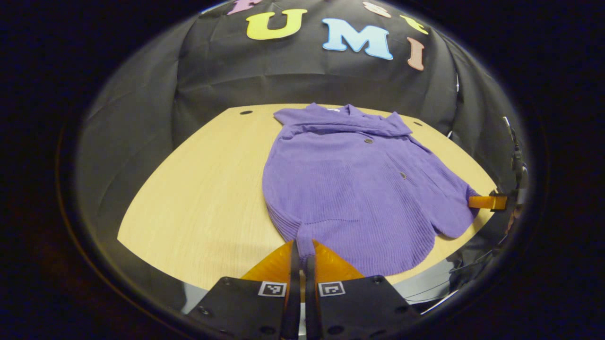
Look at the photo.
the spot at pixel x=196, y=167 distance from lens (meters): 0.270
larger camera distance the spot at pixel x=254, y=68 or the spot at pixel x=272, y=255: spot at pixel x=254, y=68
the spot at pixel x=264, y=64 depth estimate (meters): 0.564
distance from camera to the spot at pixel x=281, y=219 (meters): 0.170
